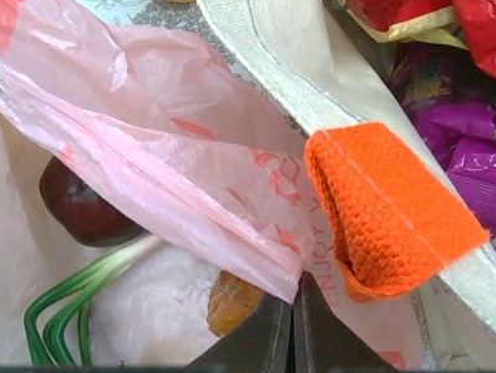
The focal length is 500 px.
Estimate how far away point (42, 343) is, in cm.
32.0
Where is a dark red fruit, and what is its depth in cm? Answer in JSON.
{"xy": [92, 221], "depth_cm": 30.6}
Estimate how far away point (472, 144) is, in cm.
22.6
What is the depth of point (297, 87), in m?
0.121
